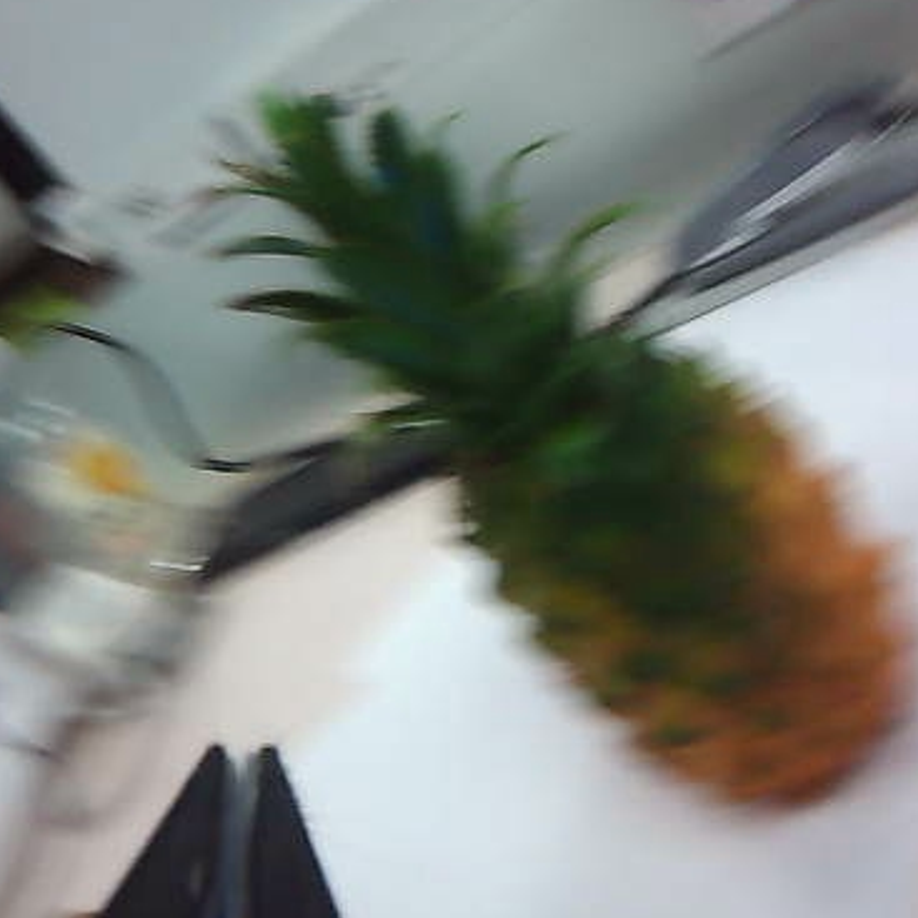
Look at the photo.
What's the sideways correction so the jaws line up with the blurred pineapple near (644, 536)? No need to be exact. About 8 cm to the right.
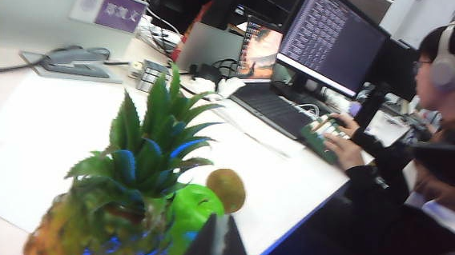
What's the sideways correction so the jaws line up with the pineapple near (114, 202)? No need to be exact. About 9 cm to the left.
